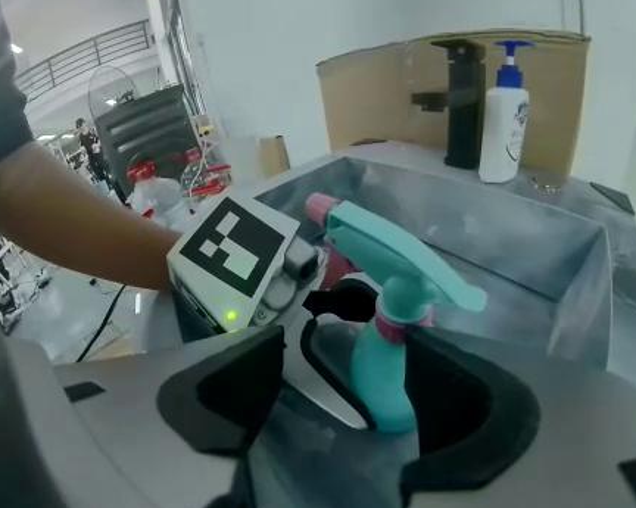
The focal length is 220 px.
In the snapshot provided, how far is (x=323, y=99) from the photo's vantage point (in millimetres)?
544

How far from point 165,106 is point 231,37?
46.6cm

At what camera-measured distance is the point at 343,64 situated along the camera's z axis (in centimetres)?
41.8

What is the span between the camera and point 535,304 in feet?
0.743

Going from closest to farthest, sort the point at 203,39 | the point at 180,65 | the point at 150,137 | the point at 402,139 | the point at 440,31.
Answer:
the point at 440,31 < the point at 402,139 < the point at 150,137 < the point at 203,39 < the point at 180,65

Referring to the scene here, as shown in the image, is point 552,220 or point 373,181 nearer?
point 552,220

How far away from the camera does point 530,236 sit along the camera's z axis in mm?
197

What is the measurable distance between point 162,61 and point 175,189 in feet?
13.860

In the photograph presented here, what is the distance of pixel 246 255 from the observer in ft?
0.471

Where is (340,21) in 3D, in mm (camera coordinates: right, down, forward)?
(37, -539, 353)

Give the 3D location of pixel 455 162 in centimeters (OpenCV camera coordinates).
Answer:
(19.3, -12.5, 25.9)

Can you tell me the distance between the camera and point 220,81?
3.666 feet

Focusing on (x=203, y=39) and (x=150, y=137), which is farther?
(x=203, y=39)

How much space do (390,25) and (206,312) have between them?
0.542 meters

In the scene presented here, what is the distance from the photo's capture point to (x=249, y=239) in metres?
0.148

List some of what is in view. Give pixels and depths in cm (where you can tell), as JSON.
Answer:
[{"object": "white pump bottle", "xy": [507, 115], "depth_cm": 15.7}, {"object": "black faucet", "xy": [460, 103]}, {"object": "cardboard panel", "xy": [377, 94], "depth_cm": 39.7}]

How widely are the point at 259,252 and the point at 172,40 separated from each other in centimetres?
468.9

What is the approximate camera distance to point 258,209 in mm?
158
